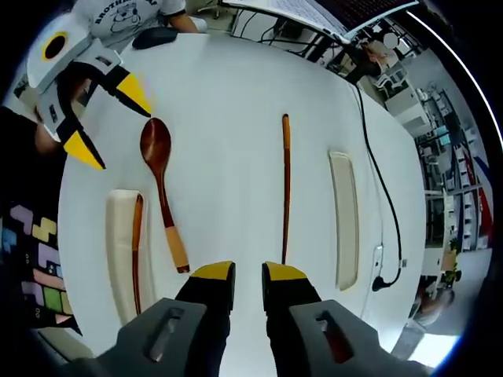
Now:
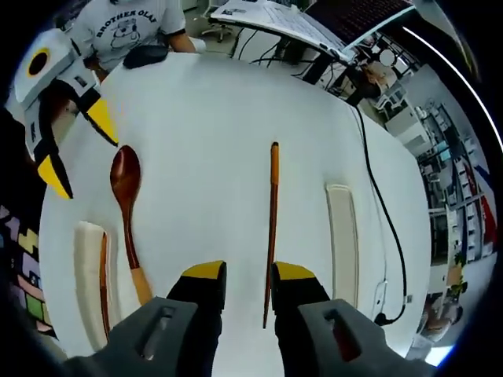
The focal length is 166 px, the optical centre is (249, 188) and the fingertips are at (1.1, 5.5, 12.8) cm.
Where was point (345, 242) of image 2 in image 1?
[346, 205]
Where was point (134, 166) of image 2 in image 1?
[165, 135]
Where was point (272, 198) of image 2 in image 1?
[285, 160]
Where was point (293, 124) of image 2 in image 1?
[299, 99]
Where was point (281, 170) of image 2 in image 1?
[292, 138]
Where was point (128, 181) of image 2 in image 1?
[159, 147]
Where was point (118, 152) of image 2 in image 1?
[146, 124]
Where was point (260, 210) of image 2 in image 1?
[276, 171]
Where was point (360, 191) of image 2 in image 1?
[359, 163]
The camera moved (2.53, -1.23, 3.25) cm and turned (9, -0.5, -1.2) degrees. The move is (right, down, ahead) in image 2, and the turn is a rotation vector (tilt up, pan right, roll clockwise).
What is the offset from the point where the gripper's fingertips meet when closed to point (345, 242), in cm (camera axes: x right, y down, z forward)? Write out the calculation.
Same point in image 1: (346, 205)
Lens distortion: too large to triangulate
Estimated depth ≈ 20.1 cm
Right of the camera ≈ 13.9 cm
Down from the camera ≈ 7.8 cm
Offset = (right, down, depth) - fingertips = (13.9, 7.8, 20.1) - (1.1, 5.5, 12.8) = (12.8, 2.3, 7.3) cm
Between the fingers? no
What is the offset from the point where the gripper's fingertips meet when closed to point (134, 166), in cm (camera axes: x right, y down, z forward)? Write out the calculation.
Same point in image 1: (165, 135)
Lens distortion: too large to triangulate
Estimated depth ≈ 14.5 cm
Right of the camera ≈ -12.2 cm
Down from the camera ≈ -2.4 cm
Offset = (right, down, depth) - fingertips = (-12.2, -2.4, 14.5) - (1.1, 5.5, 12.8) = (-13.3, -7.9, 1.7) cm
Between the fingers? no
